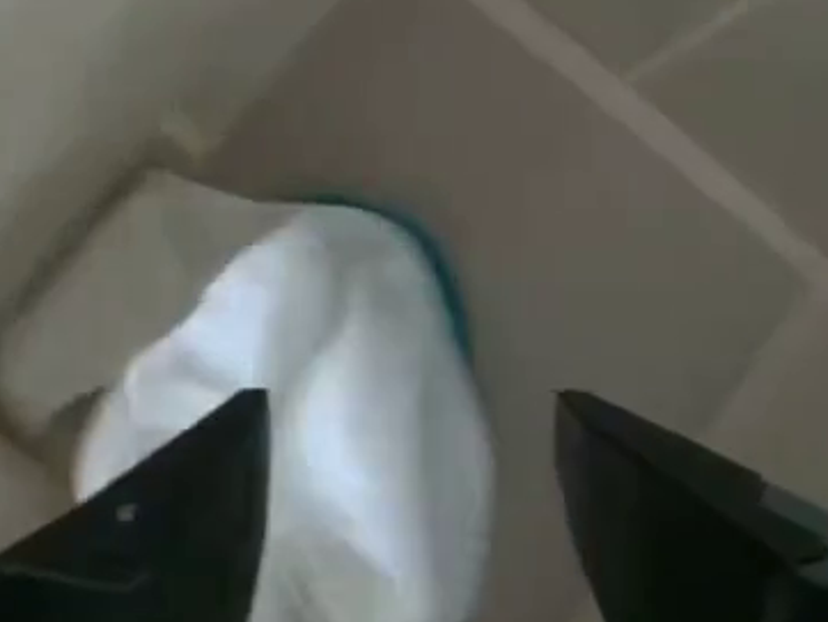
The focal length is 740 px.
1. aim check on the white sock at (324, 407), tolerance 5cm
No
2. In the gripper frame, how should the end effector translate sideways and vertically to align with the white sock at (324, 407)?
Left by 24mm, down by 84mm
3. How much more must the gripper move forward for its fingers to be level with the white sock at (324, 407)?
154mm
